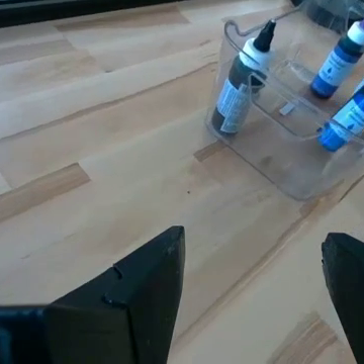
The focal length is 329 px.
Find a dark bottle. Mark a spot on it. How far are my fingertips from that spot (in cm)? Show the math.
Where the fingertips would meet: at (257, 243), depth: about 11.0 cm
Dark bottle: at (237, 81), depth: about 29.9 cm
Ahead = object depth - fingertip depth = 29.9 - 11.0 = 18.9 cm
Right of the fingertips: about -0.1 cm
Down from the fingertips: about -11.5 cm
Straight-line distance = sqrt(ahead^2 + right^2 + down^2) = sqrt(18.9^2 + (-0.1)^2 + (-11.5)^2) = 22.1 cm
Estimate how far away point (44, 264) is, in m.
0.230
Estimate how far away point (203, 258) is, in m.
0.271
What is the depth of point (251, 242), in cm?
29.4
